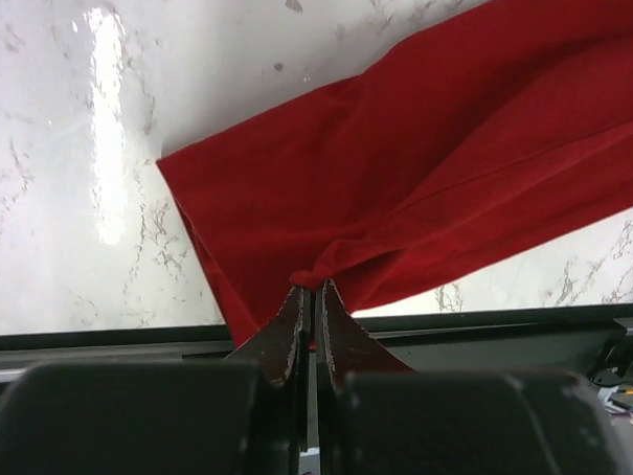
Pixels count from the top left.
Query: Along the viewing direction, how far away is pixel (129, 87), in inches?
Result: 8.6 in
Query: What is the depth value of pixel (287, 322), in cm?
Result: 9.9 cm
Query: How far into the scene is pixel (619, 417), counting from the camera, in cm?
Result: 54.6 cm
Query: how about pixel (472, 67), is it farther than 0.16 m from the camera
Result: Yes
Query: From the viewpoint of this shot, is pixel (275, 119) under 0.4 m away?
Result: Yes
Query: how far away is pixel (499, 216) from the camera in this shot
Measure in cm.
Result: 30.8 cm
